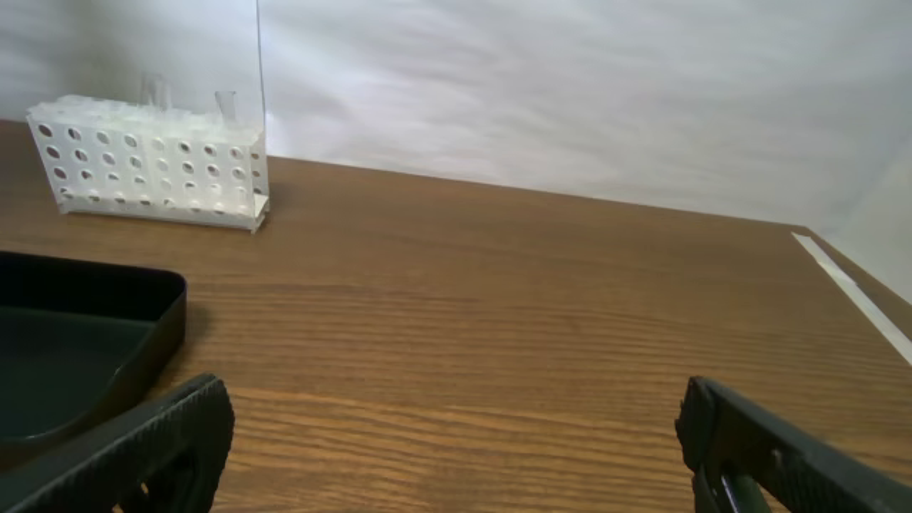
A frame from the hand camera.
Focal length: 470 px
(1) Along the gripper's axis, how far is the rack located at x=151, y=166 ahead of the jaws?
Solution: 30.6 cm
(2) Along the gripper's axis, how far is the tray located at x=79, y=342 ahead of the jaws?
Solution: 13.9 cm
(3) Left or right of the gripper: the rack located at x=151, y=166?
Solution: left
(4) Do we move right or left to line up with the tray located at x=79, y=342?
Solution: left
